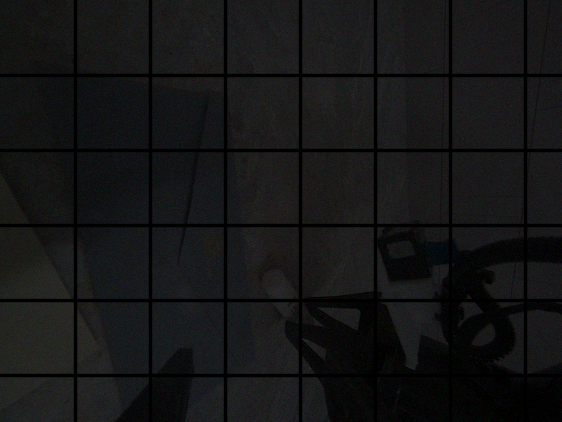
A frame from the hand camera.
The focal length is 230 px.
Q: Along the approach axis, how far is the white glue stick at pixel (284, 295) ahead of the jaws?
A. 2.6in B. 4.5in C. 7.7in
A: B.
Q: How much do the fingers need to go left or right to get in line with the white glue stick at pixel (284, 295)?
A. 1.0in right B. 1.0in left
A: A.
